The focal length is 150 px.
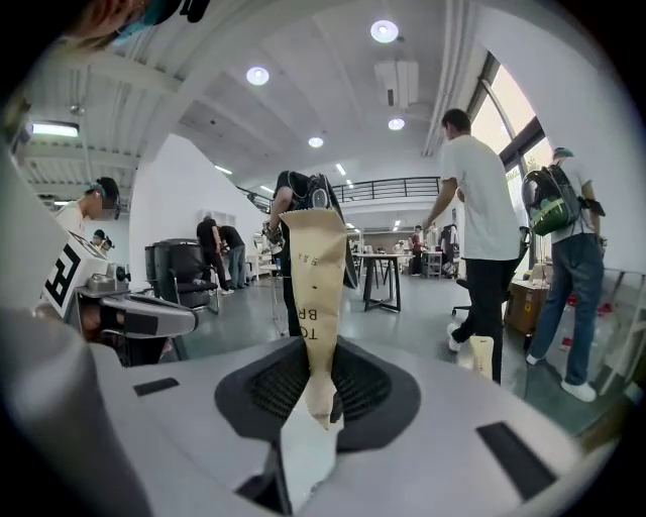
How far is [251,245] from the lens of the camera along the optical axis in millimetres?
4402

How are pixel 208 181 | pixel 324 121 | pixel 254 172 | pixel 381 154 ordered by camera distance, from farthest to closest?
pixel 254 172
pixel 381 154
pixel 324 121
pixel 208 181

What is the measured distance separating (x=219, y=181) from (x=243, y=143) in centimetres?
369.8

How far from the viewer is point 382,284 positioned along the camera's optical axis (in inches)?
132.35

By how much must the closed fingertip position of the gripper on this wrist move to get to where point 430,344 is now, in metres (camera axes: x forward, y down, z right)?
(0.958, 0.666, 0.944)

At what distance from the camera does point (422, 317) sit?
5.218 feet

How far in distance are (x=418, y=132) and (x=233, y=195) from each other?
6.367 metres

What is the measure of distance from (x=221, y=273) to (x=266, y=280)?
1652mm

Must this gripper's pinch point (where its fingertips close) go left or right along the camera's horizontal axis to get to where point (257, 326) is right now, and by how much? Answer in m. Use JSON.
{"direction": "left", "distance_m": 0.712}

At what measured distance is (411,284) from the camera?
3.219m

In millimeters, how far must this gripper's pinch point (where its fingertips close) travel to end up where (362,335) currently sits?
1447

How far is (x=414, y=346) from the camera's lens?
3.539ft

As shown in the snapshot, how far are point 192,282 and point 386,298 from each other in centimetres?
289.0

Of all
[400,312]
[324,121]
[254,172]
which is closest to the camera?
[400,312]

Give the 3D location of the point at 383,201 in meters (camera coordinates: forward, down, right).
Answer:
(5.202, -2.255, 2.234)

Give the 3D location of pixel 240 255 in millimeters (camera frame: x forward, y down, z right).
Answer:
(3206, -142, -1860)

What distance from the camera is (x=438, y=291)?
8.314ft

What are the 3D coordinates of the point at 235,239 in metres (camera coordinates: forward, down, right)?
(3.092, -0.498, -1.933)

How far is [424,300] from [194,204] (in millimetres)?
4909

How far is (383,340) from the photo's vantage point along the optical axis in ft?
4.025

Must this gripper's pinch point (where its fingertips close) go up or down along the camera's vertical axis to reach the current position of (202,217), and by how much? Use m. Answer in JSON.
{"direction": "up", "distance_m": 1.069}

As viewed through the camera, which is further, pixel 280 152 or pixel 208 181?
pixel 280 152

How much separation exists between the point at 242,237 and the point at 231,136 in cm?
479.1

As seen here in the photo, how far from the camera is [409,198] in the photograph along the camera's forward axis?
4841 mm

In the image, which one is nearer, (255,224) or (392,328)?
(392,328)

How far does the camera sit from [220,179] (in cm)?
329.8

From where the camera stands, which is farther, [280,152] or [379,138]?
[280,152]
